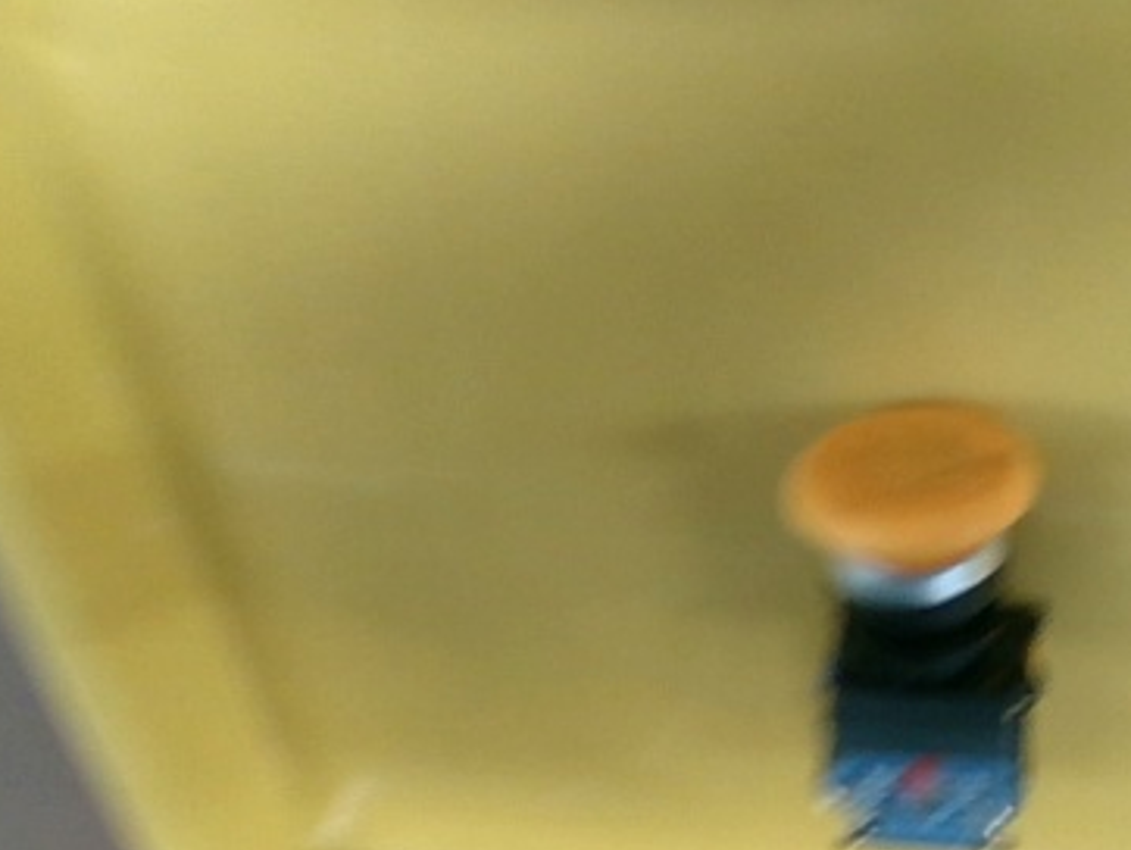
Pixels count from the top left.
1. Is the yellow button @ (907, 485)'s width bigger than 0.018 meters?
yes
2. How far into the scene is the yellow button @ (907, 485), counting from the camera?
around 19.7 centimeters
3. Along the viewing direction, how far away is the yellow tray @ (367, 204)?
around 21.4 centimeters
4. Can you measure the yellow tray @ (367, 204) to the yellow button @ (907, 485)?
around 10.7 centimeters
